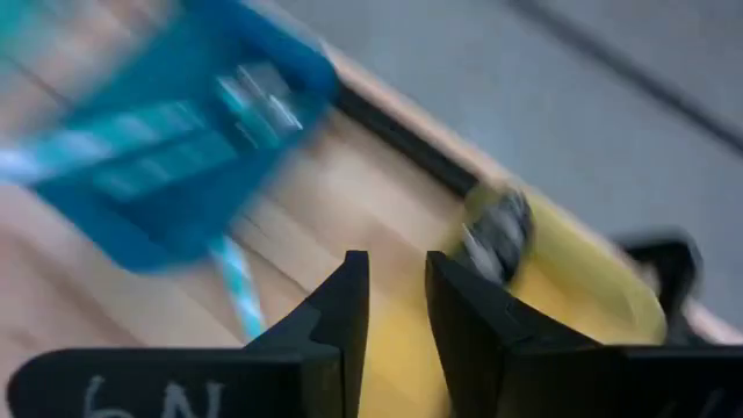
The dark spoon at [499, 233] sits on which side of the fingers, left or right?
right

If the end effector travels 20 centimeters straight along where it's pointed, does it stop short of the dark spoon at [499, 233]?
no

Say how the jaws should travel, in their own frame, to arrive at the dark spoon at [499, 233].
right: 7.0 centimeters, down: 4.3 centimeters, forward: 11.7 centimeters

